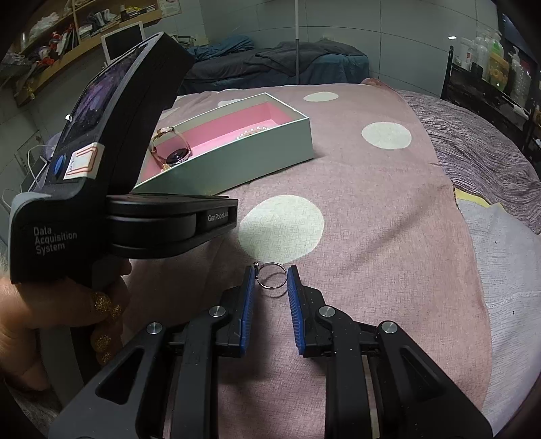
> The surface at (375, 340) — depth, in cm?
6.0 cm
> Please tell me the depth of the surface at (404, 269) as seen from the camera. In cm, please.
11.5 cm
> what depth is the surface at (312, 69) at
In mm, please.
712 mm
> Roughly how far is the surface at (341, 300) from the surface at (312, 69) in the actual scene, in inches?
36.3 in
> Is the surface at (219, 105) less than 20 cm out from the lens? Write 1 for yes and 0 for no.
0
